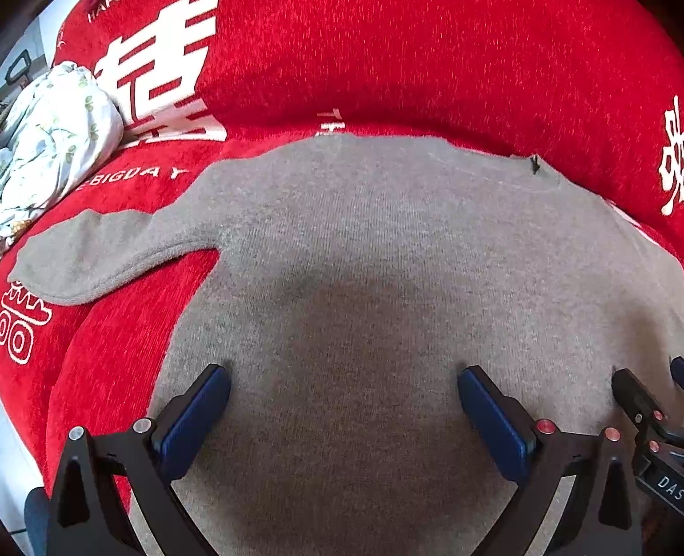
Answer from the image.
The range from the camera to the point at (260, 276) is 132 millimeters.
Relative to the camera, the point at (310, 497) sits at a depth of 77 millimeters.
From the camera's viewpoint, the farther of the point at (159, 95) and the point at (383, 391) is the point at (159, 95).
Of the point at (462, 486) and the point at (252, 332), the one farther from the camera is the point at (252, 332).
